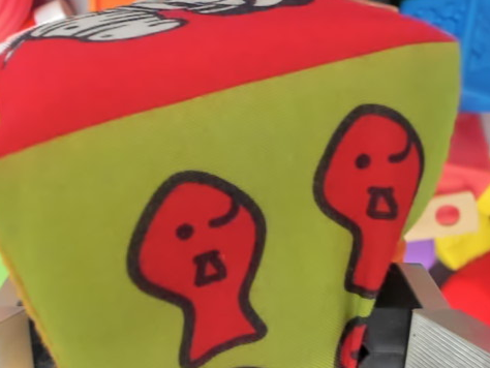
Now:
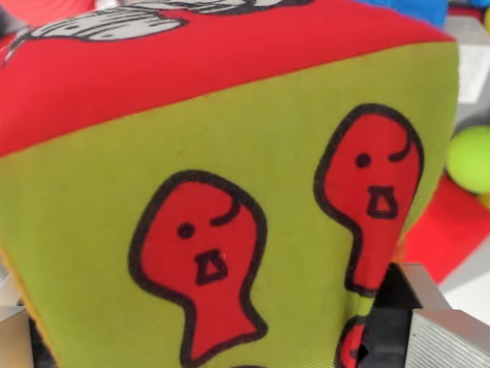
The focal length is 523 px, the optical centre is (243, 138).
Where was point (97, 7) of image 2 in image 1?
[38, 23]
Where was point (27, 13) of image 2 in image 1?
out of view
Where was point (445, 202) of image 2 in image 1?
out of view
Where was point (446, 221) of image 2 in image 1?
out of view
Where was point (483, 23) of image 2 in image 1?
out of view
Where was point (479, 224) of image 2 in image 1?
out of view
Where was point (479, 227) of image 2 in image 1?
out of view
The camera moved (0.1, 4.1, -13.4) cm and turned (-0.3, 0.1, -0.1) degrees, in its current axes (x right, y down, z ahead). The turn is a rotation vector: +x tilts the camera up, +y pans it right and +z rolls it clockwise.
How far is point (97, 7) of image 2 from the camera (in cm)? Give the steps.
Match in image 1: (38, 23)
Lens distortion: small
Corrected for the turn = (38, 23) rotated by (0.3, -0.1, 0.1) degrees = (37, 20)
Parallax in x = 37 - 97 = -60 px
Pixels from centre = 37 - 243 = -206 px
Depth = (focal length × move right - pixels from centre × move ahead) / parallax = (523 × 0.1 - (-206) × (-13.4)) / (-60) = (52.3 - 2760.4) / (-60) = -2708.1 / (-60) = 45.1 cm
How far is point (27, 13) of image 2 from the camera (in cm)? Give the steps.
Match in image 1: out of view, so can't triangulate
Estimated depth ≈ 40.9 cm
